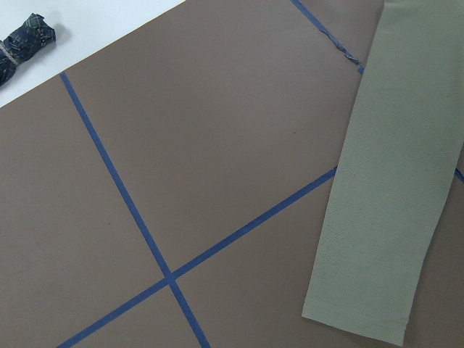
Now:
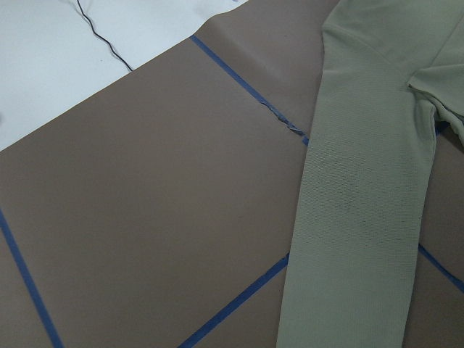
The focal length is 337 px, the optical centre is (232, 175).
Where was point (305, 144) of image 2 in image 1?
[360, 73]
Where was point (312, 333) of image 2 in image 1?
[352, 231]
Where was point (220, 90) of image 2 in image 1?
[282, 17]
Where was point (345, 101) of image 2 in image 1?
[403, 34]
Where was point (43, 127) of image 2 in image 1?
[117, 41]
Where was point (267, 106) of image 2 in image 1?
[326, 35]
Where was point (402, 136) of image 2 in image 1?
[454, 72]
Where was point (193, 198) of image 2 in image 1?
[253, 113]
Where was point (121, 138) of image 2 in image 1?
[188, 56]
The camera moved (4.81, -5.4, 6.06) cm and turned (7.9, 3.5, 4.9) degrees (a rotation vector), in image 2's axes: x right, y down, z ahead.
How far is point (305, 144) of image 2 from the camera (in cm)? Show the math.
In image 1: (360, 73)
Lens distortion: small
Without the rotation = (360, 73) rotated by (-7.9, -3.5, -4.9) degrees = (327, 114)
Parallax in y = 114 − 144 = -30 px
Pixels from centre = 114 − 175 = -61 px
Depth = (focal length × move down − pixels from centre × move ahead) / parallax = (337 × (-5.4) − (-61) × 6.06) / (-30) = (-1819.8 − (-369.66)) / (-30) = -1450.14 / (-30) = 48.3 cm
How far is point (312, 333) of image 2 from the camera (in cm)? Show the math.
In image 1: (352, 231)
Lens distortion: small
Without the rotation = (352, 231) rotated by (-7.9, -3.5, -4.9) degrees = (339, 269)
Parallax in y = 269 − 333 = -64 px
Pixels from centre = 269 − 175 = 94 px
Depth = (focal length × move down − pixels from centre × move ahead) / parallax = (337 × (-5.4) − 94 × 6.06) / (-64) = (-1819.8 − 569.64) / (-64) = -2389.44 / (-64) = 37.3 cm
